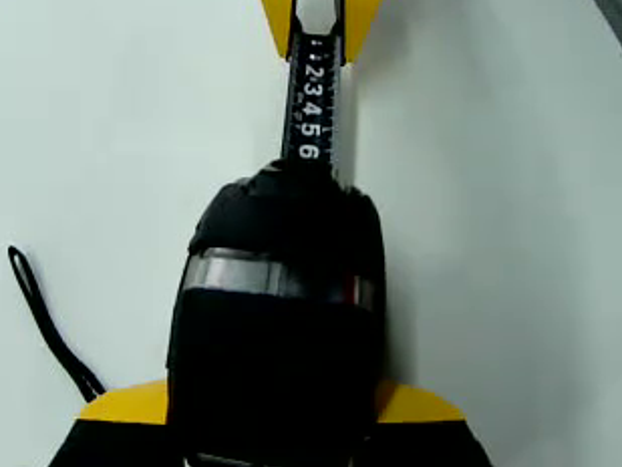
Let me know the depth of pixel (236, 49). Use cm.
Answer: 24.0 cm.
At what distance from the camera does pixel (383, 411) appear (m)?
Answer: 0.095 m.
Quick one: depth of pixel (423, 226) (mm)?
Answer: 187 mm.
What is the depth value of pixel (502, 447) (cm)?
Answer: 14.6 cm.
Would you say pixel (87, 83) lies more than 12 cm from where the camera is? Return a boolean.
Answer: True
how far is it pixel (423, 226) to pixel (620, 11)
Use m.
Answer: 0.348 m.
